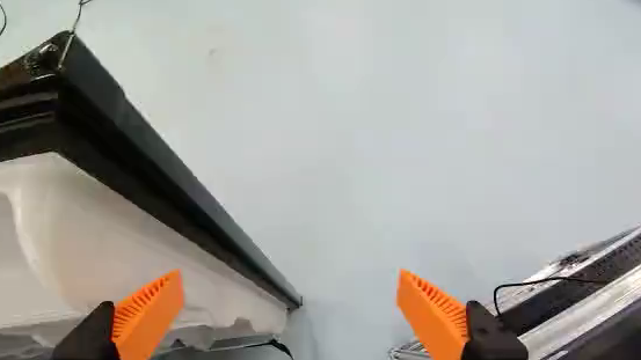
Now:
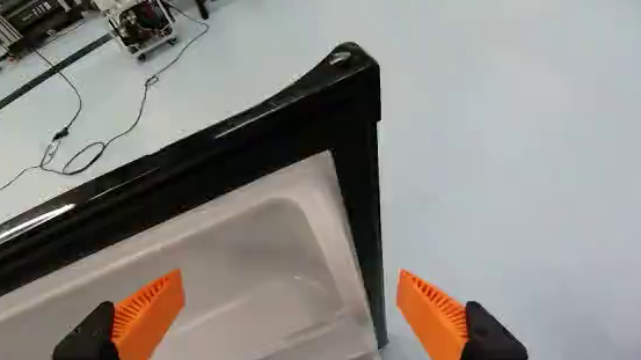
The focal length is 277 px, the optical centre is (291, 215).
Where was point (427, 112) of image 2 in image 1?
[370, 66]
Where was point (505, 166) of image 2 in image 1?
[428, 125]
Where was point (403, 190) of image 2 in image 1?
[335, 142]
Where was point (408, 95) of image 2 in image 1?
[356, 45]
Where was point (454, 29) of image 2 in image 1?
out of view
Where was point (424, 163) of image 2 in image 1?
[358, 117]
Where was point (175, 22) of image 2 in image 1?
out of view
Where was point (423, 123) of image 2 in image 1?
[365, 76]
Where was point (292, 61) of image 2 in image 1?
out of view
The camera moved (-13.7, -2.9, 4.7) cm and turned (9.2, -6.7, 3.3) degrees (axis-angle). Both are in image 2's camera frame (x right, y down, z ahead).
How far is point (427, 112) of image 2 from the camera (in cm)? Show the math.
Same point in image 1: (370, 66)
Lens distortion: small
Corrected for the turn = (370, 66) rotated by (-9.2, 6.7, -3.3) degrees = (392, 110)
Shift in x = 392 - 427 = -35 px
Pixels from centre = 392 - 291 = 101 px
Depth = (focal length * move right - pixels from centre * move ahead) / shift = (277 * (-13.7) - 101 * 4.7) / (-35) = (-3794.9 - 474.7) / (-35) = -4269.6 / (-35) = 122.0 cm
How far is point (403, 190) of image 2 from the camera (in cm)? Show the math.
Same point in image 1: (335, 142)
Lens distortion: small
Corrected for the turn = (335, 142) rotated by (-9.2, 6.7, -3.3) degrees = (364, 184)
Shift in x = 364 - 403 = -39 px
Pixels from centre = 364 - 291 = 73 px
Depth = (focal length * move right - pixels from centre * move ahead) / shift = (277 * (-13.7) - 73 * 4.7) / (-39) = (-3794.9 - 343.1) / (-39) = -4138 / (-39) = 106.1 cm
